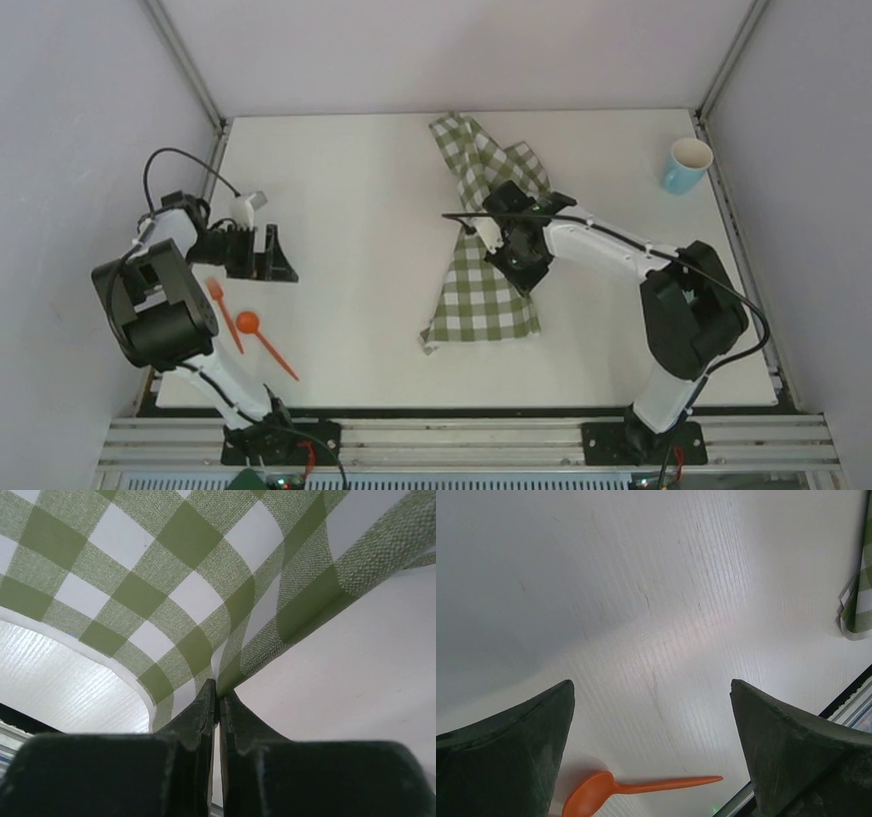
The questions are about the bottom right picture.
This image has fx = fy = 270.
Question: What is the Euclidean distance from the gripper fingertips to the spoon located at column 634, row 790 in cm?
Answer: around 11.8 centimetres

